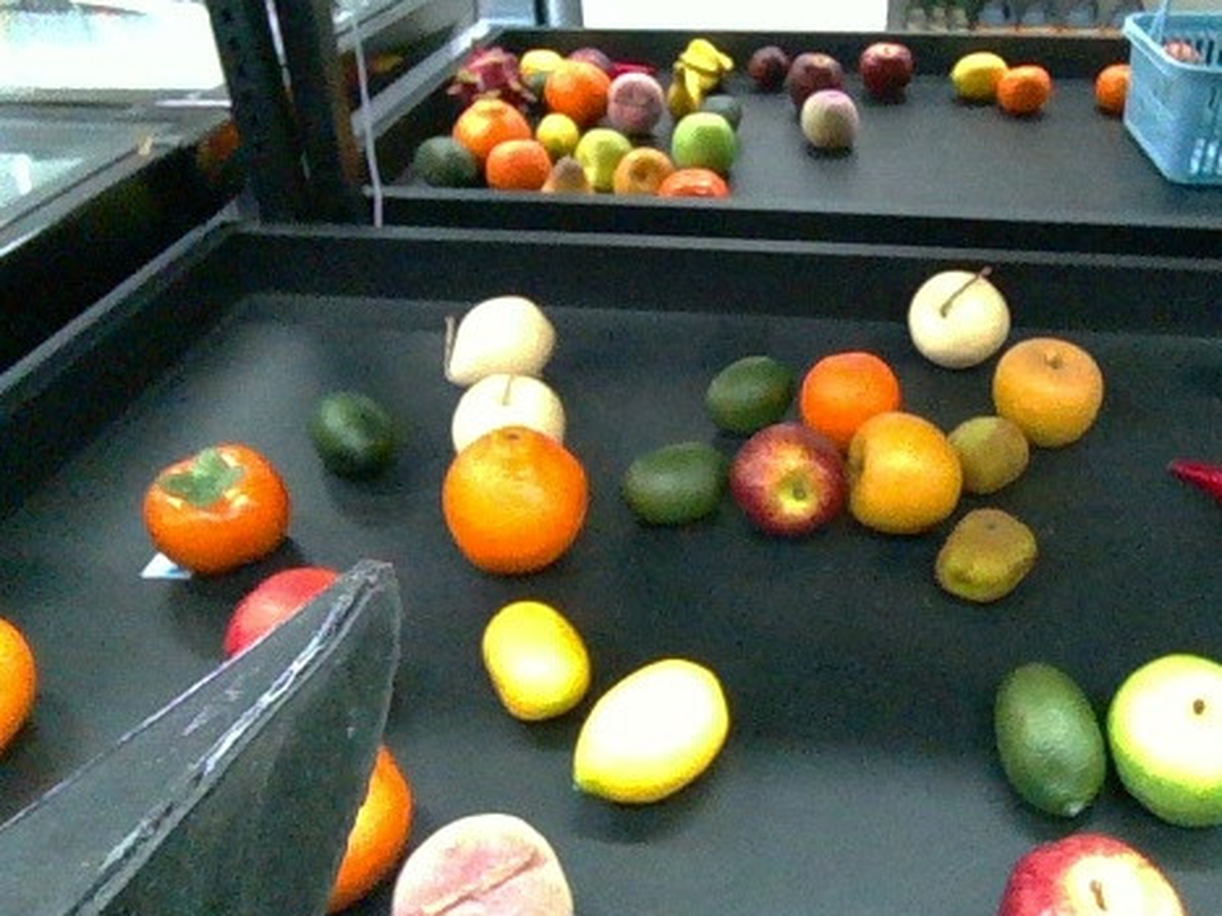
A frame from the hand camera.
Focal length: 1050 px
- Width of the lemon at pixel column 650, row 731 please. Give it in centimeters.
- roughly 6.6 centimeters
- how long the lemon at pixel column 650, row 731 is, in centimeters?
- roughly 9.3 centimeters
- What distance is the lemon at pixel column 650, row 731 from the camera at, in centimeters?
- roughly 55.2 centimeters
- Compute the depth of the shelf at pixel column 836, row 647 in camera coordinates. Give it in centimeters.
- roughly 67.4 centimeters
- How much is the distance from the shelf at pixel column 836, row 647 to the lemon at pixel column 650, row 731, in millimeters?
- roughly 163 millimeters
